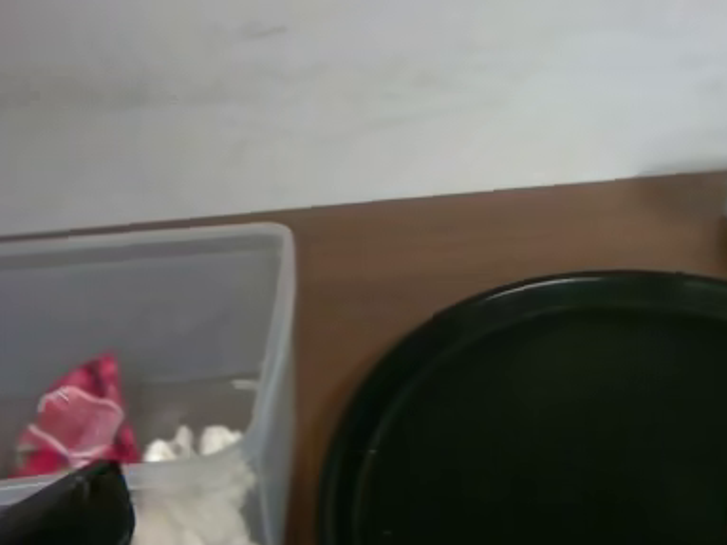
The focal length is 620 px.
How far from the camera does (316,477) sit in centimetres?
32.3

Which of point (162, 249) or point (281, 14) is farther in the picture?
point (281, 14)

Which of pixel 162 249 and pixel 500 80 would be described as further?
pixel 500 80

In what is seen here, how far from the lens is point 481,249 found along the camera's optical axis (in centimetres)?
52.5

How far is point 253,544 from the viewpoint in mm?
250

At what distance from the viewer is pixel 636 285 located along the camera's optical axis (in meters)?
0.421

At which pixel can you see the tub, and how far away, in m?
(52, 308), 0.381 m

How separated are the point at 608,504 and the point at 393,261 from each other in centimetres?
28.2

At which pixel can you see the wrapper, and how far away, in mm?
[74, 426], 352 mm

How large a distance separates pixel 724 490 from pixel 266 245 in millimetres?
272

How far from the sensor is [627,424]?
32.3cm

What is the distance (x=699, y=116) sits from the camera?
60.8cm

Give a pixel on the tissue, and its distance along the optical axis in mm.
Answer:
[196,496], 225 mm

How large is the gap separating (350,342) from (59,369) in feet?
0.586

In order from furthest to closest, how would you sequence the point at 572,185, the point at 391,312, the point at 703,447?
the point at 572,185 > the point at 391,312 > the point at 703,447

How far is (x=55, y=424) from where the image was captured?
1.161 ft

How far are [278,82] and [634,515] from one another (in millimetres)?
468

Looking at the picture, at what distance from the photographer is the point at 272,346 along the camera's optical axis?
0.256 meters

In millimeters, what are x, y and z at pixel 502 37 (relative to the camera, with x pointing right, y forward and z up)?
(130, 566, 221)

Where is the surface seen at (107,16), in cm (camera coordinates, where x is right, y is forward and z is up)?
(-21.6, 54.9, 21.9)
